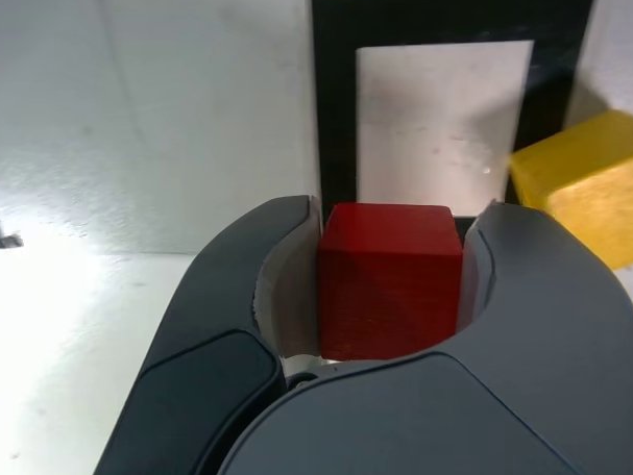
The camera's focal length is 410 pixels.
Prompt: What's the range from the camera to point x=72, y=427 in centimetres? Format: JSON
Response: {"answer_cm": 29.7}

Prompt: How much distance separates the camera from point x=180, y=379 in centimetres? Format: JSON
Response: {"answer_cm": 6.8}

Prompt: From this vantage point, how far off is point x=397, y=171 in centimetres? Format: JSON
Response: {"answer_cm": 17.3}

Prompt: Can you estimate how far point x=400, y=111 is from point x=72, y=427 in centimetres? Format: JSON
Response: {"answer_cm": 31.6}

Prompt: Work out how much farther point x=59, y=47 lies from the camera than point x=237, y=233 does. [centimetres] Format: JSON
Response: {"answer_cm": 6.3}

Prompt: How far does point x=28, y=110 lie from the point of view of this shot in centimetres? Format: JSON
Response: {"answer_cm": 17.8}

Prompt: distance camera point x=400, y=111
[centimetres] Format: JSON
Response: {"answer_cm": 16.1}

